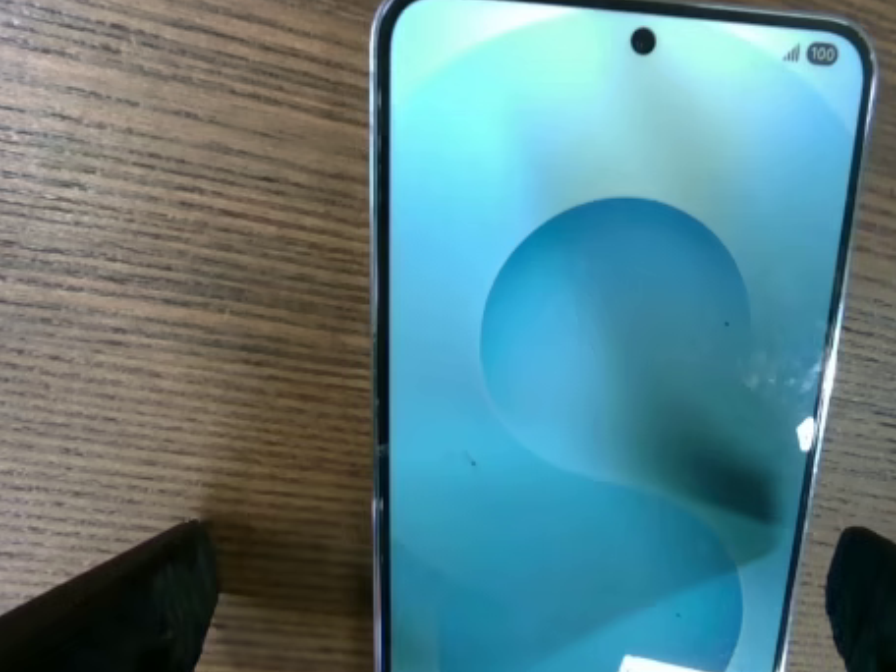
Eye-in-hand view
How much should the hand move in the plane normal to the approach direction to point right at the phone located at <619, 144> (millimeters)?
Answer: 13 millimeters to the right, 57 millimeters up
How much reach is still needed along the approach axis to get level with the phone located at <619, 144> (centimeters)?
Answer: 1.9 centimeters
